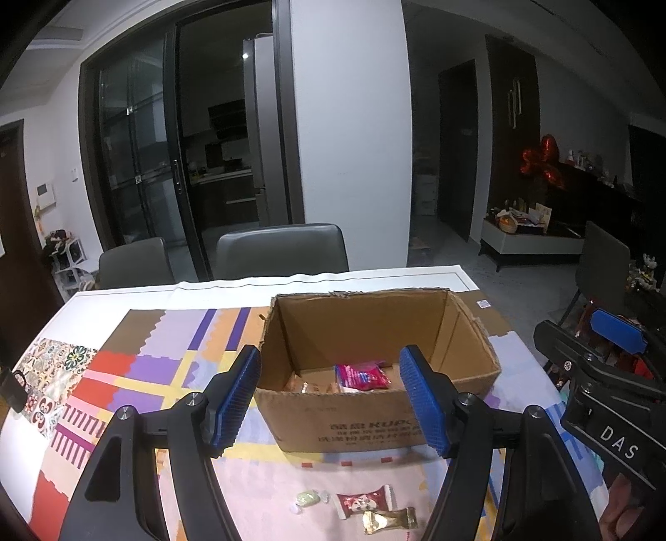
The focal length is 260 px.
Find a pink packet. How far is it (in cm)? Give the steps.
Location: (360, 377)
Endpoints: (337, 378), (387, 376)
Apparent size = sqrt((387 - 337)^2 + (378 - 376)^2) = 50 px
Real size: about 7.0 cm
Depth = focal length * real size / apparent size = 260 * 7.0 / 50 = 36.4 cm
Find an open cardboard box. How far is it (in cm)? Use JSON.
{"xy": [375, 329], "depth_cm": 34.1}
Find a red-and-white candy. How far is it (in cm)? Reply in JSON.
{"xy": [364, 502], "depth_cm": 20.0}
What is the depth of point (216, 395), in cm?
7.9
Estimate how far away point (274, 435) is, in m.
0.24
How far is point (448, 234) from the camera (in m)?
2.79
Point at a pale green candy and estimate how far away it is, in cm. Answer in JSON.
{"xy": [310, 498], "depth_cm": 21.4}
